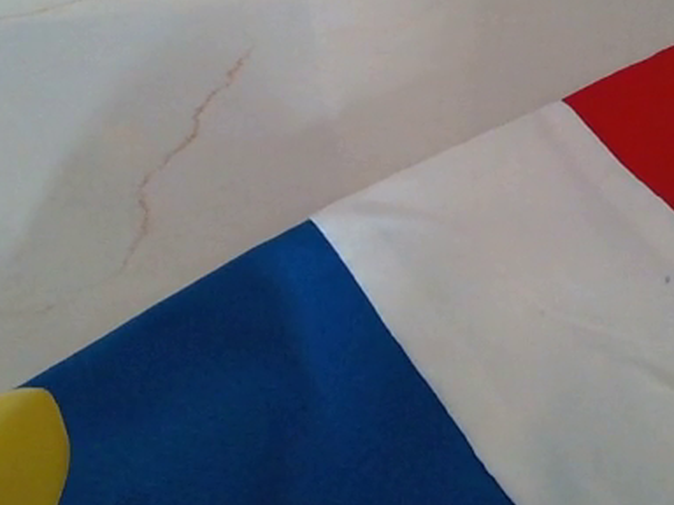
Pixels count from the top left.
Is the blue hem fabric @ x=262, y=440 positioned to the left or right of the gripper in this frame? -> Left
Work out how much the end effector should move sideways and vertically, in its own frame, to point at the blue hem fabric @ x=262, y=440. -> 3.2 cm left; 4.8 cm down
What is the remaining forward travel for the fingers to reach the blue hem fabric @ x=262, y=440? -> Around 4.1 cm
